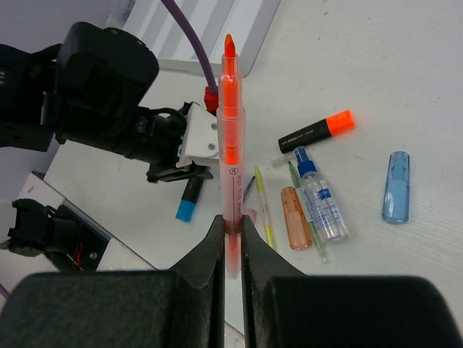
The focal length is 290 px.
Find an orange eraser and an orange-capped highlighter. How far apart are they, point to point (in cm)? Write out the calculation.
Orange eraser: at (293, 218), depth ≈ 37.3 cm
Orange-capped highlighter: at (318, 130), depth ≈ 38.6 cm
Difference in the image plane ≈ 12.3 cm
Depth difference = 38.6 − 37.3 = 1.3 cm
Distance = √(difference in the image plane² + depth difference²) = √(12.3² + 1.3²) = 12.4 cm
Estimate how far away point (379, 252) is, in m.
0.33
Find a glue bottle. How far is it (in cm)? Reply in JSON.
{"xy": [318, 195], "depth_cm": 35.8}
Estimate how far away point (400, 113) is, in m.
0.36
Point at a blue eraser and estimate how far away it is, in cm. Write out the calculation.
Pixel: (396, 187)
Edge pixels: (395, 223), (397, 152)
Span in pixels = √((397 − 395)² + (223 − 152)²) = 71 px
Real span ≈ 8.6 cm
Depth = focal length × real span ÷ span in pixels = 290 × 8.6 ÷ 71 = 35.1 cm
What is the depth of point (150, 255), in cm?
48.6
